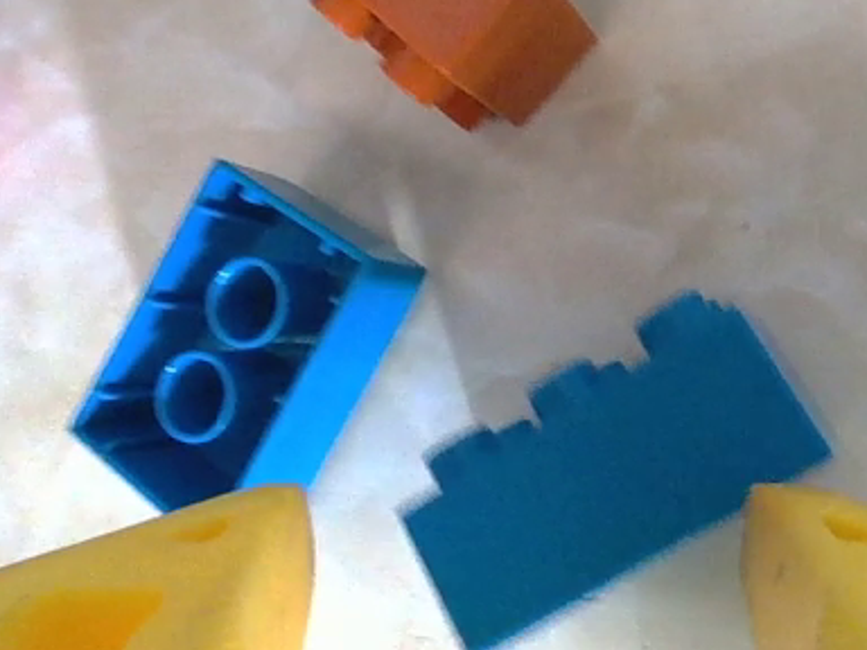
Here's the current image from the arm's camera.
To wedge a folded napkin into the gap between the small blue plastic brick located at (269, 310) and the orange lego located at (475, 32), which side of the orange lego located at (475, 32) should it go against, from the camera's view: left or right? left
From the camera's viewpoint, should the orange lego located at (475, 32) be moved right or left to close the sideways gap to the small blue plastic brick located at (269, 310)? left
